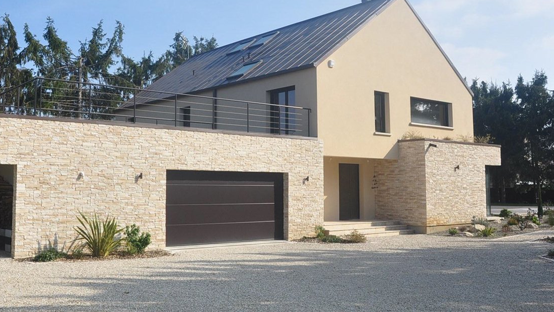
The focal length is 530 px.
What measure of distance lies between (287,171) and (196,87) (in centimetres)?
699

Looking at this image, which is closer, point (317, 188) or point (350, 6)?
point (317, 188)

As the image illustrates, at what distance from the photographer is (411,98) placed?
21.0 metres

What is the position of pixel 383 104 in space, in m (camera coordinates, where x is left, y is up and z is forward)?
(-3.94, 1.91, 19.97)

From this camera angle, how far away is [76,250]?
1219 cm

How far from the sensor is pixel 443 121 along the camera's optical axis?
74.8ft

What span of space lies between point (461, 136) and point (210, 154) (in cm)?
1257

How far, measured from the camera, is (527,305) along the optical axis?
25.6ft

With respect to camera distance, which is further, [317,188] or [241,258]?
[317,188]

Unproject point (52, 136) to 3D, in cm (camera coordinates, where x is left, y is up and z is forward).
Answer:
(524, 45, 1205)

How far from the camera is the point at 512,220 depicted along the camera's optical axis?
20.5 metres

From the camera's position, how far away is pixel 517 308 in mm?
7643

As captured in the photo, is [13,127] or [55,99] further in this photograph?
[55,99]

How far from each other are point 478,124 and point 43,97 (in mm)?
34608

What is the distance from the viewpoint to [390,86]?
1991 cm

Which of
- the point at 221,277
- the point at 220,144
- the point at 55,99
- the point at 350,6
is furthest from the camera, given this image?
the point at 55,99

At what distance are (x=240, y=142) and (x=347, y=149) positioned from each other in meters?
4.49

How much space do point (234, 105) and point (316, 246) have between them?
7.31 metres

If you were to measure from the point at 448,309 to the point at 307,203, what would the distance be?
371 inches

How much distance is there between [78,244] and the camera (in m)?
12.3

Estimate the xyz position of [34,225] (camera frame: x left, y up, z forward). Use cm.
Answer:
(551, -158, 1172)

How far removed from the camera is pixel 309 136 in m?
17.2

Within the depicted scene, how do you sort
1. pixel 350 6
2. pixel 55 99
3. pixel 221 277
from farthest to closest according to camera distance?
pixel 55 99
pixel 350 6
pixel 221 277
